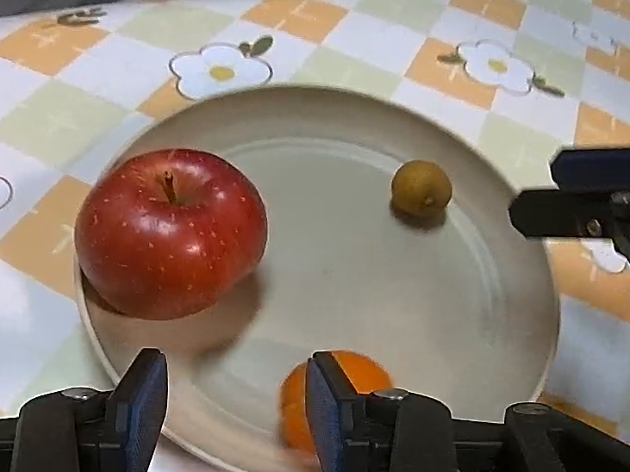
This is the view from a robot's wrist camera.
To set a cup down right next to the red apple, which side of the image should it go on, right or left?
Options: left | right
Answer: left
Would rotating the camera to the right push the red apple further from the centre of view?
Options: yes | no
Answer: yes
